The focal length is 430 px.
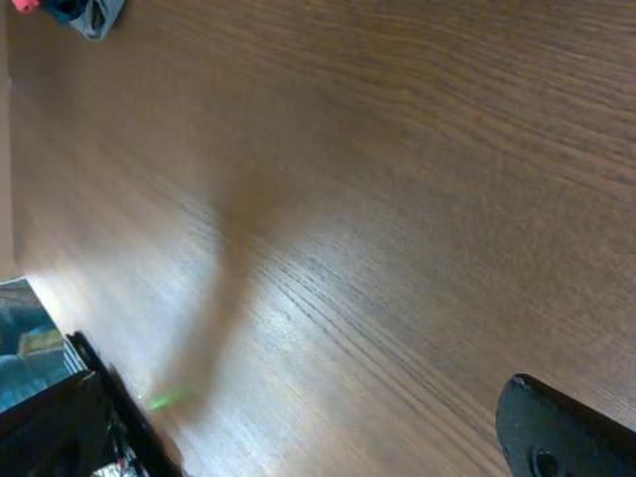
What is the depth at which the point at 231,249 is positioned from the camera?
39.1 cm

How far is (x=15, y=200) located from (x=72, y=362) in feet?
1.29

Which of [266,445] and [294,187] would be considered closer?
[294,187]

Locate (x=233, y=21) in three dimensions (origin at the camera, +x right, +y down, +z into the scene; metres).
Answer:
(-0.069, -0.178, 0.349)

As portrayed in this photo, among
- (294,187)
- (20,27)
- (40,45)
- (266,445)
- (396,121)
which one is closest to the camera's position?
(396,121)

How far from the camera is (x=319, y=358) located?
33.4 centimetres

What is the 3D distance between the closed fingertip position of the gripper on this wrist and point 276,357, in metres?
0.28

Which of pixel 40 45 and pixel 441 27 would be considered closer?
pixel 441 27

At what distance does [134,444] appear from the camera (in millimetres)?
569

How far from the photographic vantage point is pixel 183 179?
42.7 cm

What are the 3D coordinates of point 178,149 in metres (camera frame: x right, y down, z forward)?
(-0.141, -0.090, 0.426)

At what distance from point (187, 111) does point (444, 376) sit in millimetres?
322

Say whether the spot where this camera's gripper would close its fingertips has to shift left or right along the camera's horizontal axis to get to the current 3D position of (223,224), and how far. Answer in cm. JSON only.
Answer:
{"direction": "left", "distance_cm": 8.4}

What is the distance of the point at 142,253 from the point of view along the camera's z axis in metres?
0.50

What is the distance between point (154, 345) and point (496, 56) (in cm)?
47.2

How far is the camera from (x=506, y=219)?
0.756ft

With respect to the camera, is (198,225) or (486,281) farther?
(198,225)

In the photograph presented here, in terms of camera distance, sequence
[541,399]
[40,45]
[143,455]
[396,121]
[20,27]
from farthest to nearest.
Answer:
[20,27] > [40,45] > [143,455] > [396,121] > [541,399]

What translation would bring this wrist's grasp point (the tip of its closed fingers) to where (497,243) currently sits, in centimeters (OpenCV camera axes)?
(10.0, -3.2, 14.0)

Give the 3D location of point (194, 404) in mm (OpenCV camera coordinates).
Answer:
(-138, 185, 473)

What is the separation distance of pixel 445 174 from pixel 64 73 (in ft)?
1.92

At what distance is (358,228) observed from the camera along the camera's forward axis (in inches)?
11.59

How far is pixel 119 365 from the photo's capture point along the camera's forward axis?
0.60 metres

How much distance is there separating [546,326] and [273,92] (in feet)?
0.80

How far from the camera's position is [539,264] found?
223 mm

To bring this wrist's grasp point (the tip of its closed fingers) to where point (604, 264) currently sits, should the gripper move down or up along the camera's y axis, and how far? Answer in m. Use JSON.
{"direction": "up", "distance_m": 0.023}

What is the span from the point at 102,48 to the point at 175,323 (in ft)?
1.12
